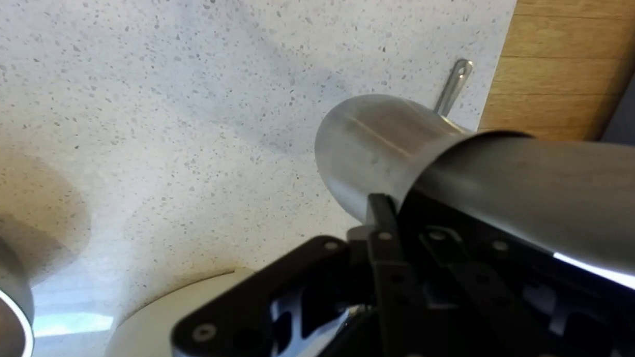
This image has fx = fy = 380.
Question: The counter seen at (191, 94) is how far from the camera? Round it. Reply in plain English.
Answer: It's about 13 in away.

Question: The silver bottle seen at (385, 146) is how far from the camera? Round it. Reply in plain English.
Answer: It's about 7 in away.

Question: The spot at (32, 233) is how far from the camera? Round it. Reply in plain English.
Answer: It's about 14 in away.

